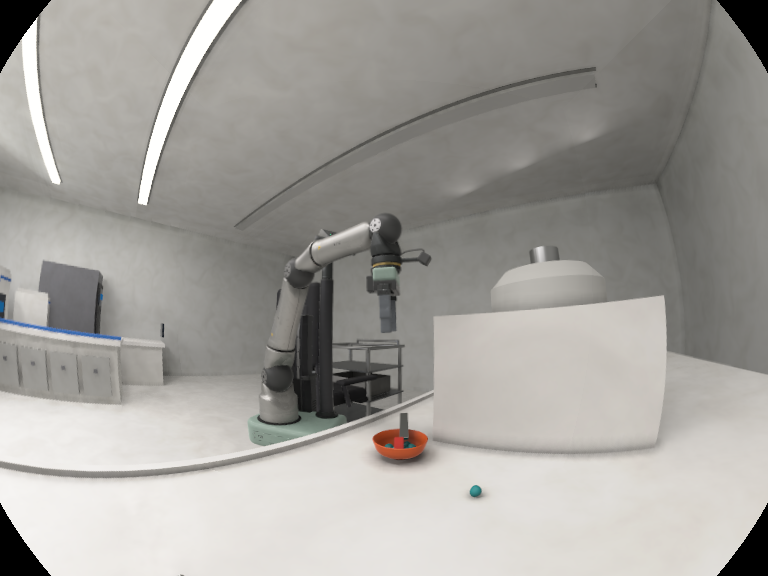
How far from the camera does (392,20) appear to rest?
1213mm

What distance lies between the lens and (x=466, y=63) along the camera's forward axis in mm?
1573

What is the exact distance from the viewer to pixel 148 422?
1.82 metres

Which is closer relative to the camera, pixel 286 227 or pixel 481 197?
pixel 481 197

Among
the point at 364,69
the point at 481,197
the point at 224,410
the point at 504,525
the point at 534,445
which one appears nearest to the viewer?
the point at 504,525

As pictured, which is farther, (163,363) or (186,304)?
(186,304)

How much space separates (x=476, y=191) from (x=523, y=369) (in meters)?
3.83

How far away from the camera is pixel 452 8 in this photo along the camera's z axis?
41.80 inches

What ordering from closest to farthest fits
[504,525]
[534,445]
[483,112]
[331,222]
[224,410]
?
1. [504,525]
2. [534,445]
3. [483,112]
4. [224,410]
5. [331,222]

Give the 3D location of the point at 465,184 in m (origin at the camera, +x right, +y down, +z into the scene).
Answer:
(1.204, -1.530, 3.593)

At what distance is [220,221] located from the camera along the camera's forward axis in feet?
15.03

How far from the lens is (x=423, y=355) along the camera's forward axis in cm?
482.5

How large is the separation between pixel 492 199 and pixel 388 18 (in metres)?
3.33

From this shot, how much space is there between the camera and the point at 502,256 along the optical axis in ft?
13.67

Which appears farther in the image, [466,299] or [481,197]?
[466,299]

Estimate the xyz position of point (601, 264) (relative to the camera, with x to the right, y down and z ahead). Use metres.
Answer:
(3.353, -0.362, 3.118)

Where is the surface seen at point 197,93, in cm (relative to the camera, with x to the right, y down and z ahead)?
(-178.1, -185.7, 159.6)

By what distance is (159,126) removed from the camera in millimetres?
1770

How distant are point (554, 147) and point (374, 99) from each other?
2.21 metres

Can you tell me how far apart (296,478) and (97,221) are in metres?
6.42

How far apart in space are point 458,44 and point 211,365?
6.83 meters

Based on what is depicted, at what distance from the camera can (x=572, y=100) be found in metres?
1.68

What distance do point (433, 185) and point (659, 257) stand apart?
3.85 meters
